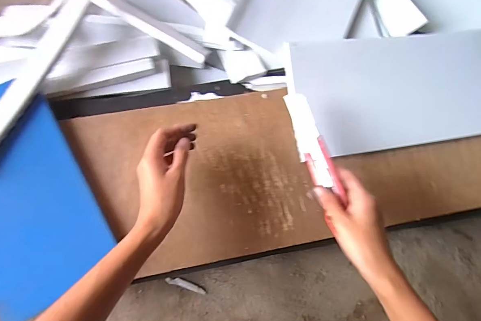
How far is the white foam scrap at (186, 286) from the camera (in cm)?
51.0
